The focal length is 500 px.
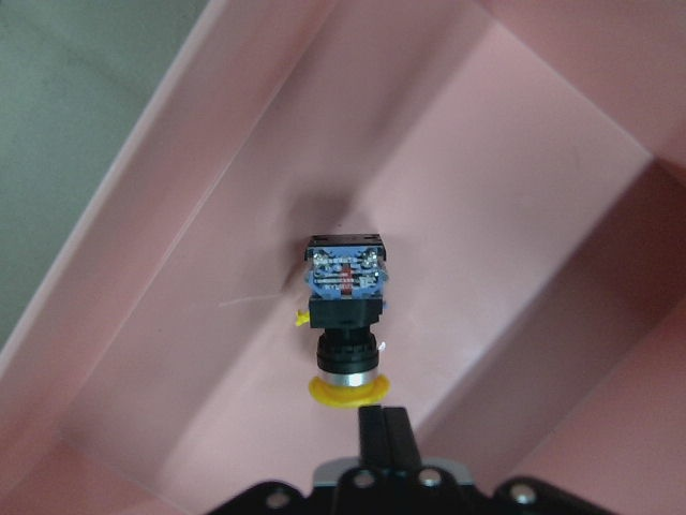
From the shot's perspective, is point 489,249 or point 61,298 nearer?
point 61,298

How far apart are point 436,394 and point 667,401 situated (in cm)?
10.3

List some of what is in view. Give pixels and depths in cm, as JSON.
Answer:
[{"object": "button", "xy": [344, 322], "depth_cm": 21.9}]

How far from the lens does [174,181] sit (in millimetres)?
199

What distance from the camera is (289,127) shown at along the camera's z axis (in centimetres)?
22.7

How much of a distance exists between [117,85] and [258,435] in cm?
18.7

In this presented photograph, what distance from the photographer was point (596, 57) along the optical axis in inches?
7.66

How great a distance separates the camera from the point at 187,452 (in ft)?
0.888

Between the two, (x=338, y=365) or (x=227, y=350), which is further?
(x=227, y=350)

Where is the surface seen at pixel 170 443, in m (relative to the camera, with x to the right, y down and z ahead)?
(-0.094, 0.100, 0.269)

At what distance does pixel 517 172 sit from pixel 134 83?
0.179m

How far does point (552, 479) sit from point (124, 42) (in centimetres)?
28.6

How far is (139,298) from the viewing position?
0.247 m

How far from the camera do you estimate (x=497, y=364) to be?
0.256 meters

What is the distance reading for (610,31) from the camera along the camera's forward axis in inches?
7.03

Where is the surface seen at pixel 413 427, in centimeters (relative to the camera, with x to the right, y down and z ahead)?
(3.7, 9.0, 26.5)

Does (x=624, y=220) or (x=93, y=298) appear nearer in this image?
(x=93, y=298)

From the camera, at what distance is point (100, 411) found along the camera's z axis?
0.869 ft
